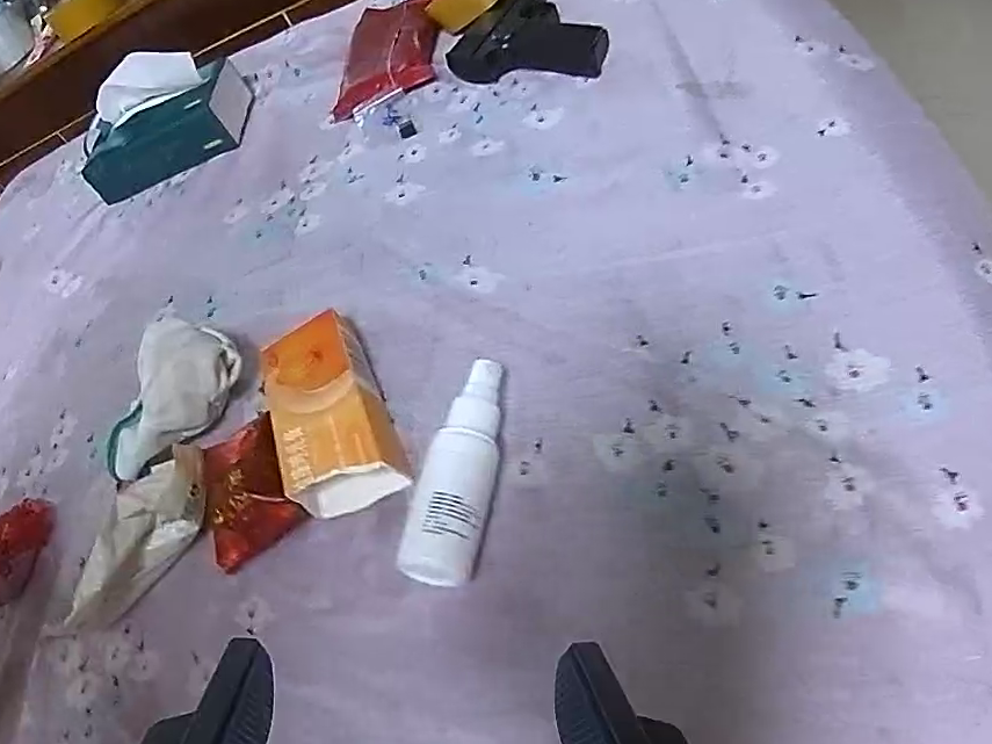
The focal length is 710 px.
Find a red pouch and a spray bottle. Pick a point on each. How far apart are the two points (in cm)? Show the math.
Red pouch: at (384, 52), depth ~ 49.3 cm
Spray bottle: at (460, 476), depth ~ 28.1 cm
Offset across the image ~ 33.3 cm
Depth offset = 49.3 - 28.1 = 21.2 cm
Total distance = sqrt(offset across the image**2 + depth offset**2) = sqrt(33.3**2 + 21.2**2) = 39.5 cm
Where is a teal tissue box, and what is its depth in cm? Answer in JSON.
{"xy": [169, 122], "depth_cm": 51.7}
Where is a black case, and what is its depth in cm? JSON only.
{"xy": [529, 41], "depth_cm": 42.2}
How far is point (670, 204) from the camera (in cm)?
33.6
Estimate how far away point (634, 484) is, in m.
0.276
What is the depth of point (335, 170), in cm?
46.5
